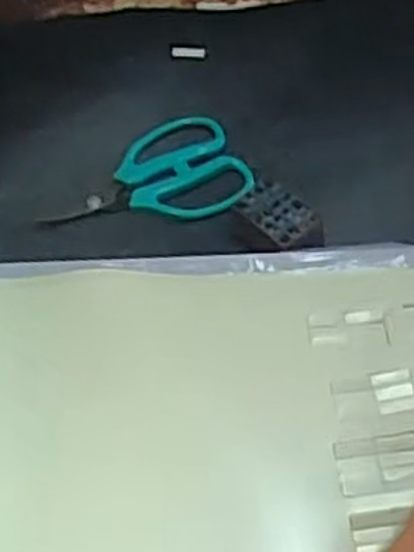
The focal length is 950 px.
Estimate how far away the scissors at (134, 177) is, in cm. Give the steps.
Edges: (39, 222), (255, 177)
Physical size across the line of sight ≈ 15.1 cm
Size in pixels = √((255 - 39)² + (222 - 177)²) = 221 px
Depth = focal length × physical size / size in pixels = 950 × 15.1 / 221 = 64.9 cm
